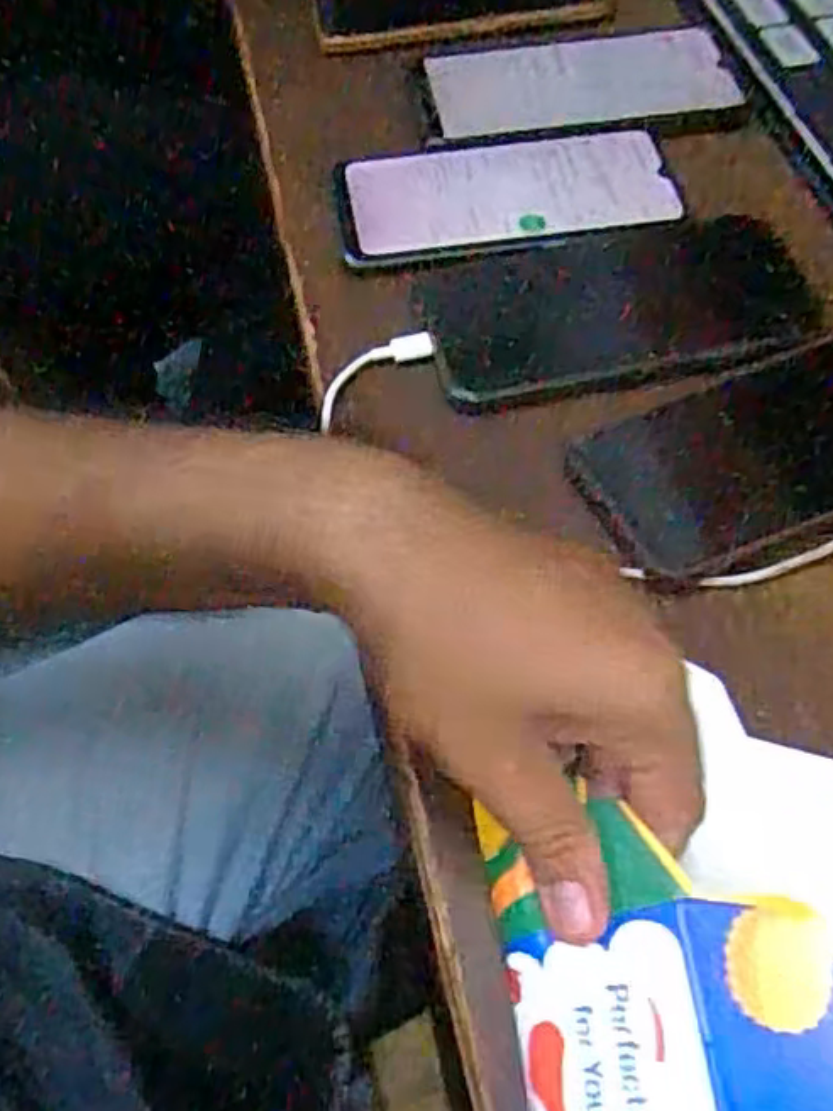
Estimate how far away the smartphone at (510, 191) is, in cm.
49.2
